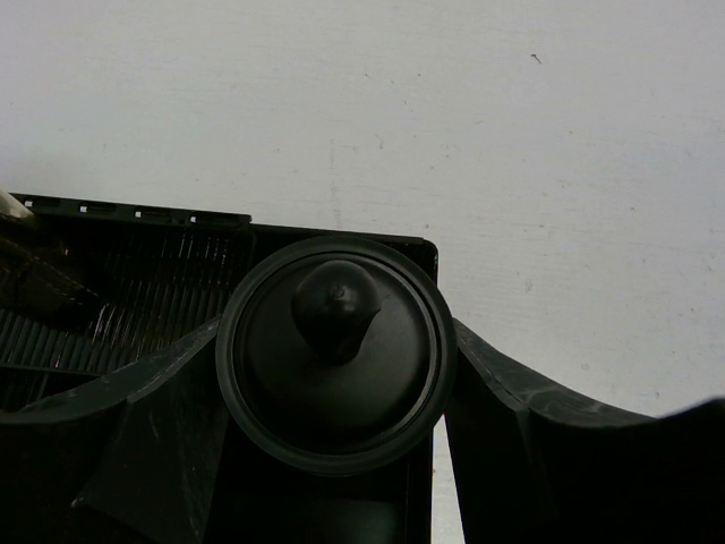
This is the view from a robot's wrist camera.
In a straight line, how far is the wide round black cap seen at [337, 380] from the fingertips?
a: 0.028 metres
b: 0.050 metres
b: 0.050 metres

